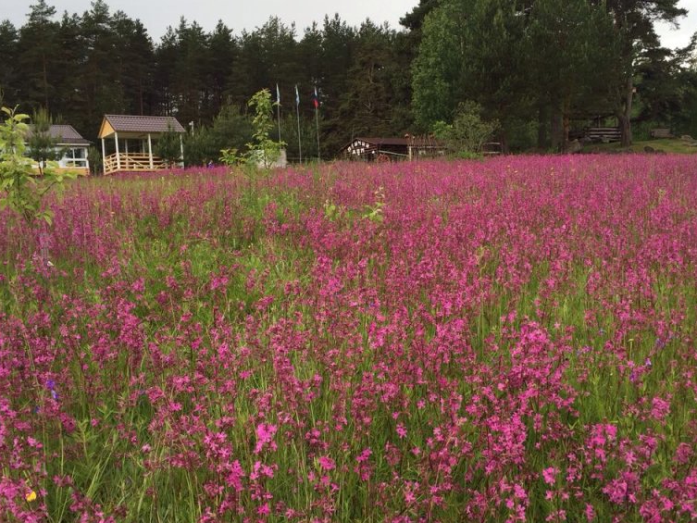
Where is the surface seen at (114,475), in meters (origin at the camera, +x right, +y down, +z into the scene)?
(-0.93, 0.86, 2.37)

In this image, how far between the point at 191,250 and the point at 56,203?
272 centimetres

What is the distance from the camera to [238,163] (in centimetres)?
1477

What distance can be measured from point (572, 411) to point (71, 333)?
8.76ft

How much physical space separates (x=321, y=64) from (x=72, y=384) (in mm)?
66598

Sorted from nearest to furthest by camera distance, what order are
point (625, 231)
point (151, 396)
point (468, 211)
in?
1. point (151, 396)
2. point (625, 231)
3. point (468, 211)

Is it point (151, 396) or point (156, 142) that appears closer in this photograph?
point (151, 396)

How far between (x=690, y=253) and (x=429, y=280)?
7.11ft

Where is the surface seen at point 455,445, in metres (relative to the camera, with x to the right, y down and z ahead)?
(0.36, 0.61, 1.88)

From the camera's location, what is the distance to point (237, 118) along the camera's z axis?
41.8m

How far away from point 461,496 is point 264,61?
219 ft

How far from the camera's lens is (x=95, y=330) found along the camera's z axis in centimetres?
324

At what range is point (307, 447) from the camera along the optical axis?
2.13 meters

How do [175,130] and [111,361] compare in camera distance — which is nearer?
[111,361]

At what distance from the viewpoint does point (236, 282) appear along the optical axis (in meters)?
4.66

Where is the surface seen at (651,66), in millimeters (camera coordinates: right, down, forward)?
(22347, -14424, 40082)

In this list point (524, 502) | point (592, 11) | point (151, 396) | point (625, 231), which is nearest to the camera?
point (524, 502)

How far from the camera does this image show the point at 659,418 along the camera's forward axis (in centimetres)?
195

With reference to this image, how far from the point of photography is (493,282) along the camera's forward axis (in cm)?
375

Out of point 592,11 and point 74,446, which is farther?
point 592,11

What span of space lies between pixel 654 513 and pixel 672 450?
71 centimetres

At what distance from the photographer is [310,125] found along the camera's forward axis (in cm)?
5070

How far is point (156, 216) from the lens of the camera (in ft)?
21.9
